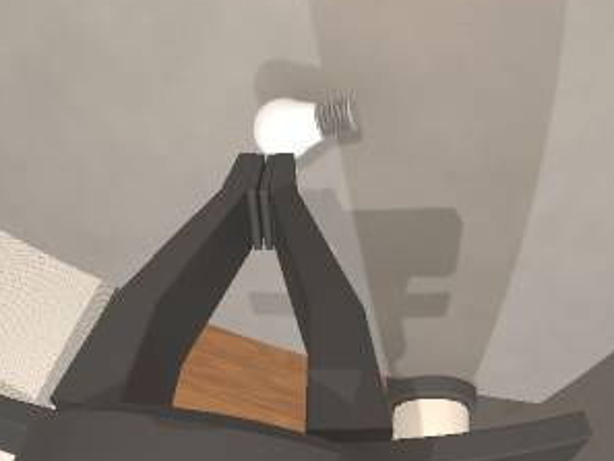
**Question:** Can you tell how far the bulb located at (302, 125) is from the camera in millimeters? A rough figure will do.
**Answer:** approx. 206 millimetres

**Question:** Give me the depth of the spot at (573, 182). Answer in millimeters. A rough figure will do.
**Answer:** approx. 229 millimetres

**Question:** Depth comparison between the spot at (25, 282) and the spot at (329, 180): which is farther?
**Answer:** the spot at (25, 282)

**Question:** Is it the spot at (522, 201) or the spot at (538, 46) that's closer to the camera?
**Answer:** the spot at (538, 46)

**Question:** Please report the distance between the lens and the spot at (273, 271). Answer in millimeters. A rough figure will do.
**Answer:** approx. 327 millimetres

